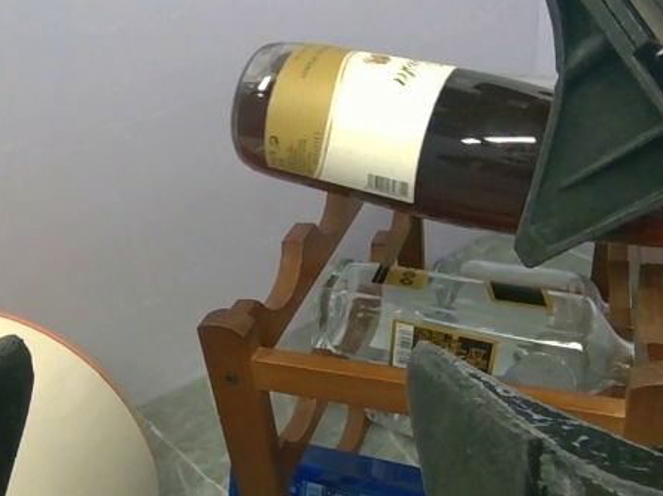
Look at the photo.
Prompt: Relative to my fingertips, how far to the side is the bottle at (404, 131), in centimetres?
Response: right 8 cm

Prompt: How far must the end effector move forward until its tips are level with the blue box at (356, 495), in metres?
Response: 0.08 m

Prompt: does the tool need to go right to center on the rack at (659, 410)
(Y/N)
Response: Y

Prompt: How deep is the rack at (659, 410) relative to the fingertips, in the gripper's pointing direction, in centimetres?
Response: 4 cm

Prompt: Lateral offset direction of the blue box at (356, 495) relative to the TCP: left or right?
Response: right

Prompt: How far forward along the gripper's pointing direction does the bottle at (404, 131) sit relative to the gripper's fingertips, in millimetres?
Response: 158 mm

